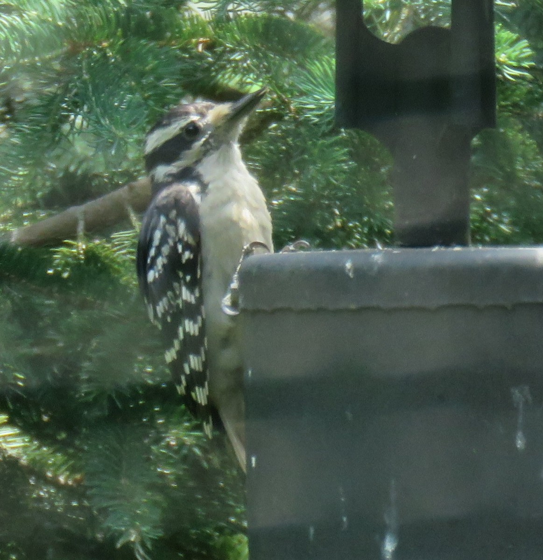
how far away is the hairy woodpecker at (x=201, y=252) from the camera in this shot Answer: 66.7 centimeters.
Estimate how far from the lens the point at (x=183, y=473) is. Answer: 61.8 centimeters.
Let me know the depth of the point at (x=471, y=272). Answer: 39.9 centimeters.
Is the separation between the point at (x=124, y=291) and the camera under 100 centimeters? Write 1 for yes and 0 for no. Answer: 1
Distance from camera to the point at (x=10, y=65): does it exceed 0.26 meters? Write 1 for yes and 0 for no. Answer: 1
